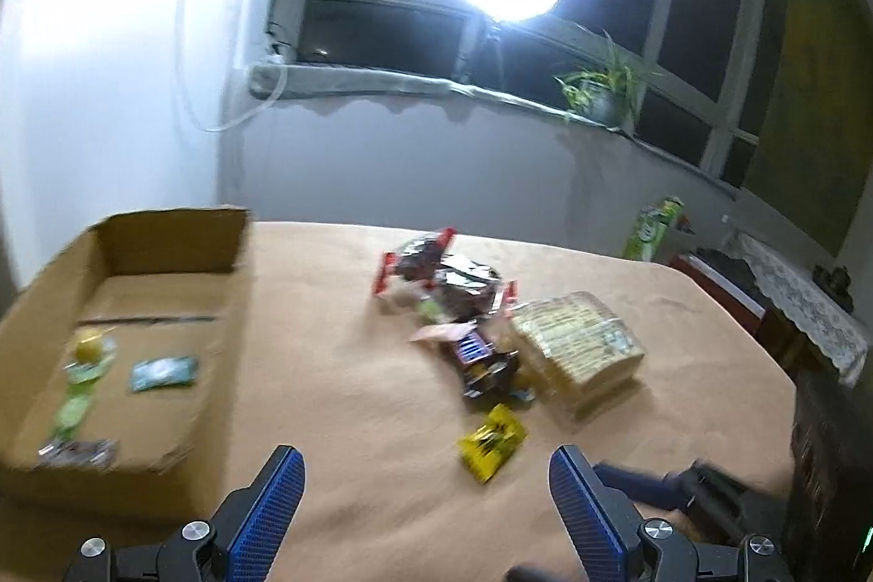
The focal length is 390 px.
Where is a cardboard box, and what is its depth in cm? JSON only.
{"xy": [179, 330], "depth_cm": 25.7}
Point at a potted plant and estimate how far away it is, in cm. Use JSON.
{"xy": [599, 92], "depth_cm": 73.7}
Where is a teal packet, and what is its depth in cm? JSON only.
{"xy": [163, 373], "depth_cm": 21.8}
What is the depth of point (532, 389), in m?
0.274
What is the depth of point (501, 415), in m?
0.241
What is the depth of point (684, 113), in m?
1.488
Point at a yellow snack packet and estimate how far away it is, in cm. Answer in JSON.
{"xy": [491, 442], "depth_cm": 22.9}
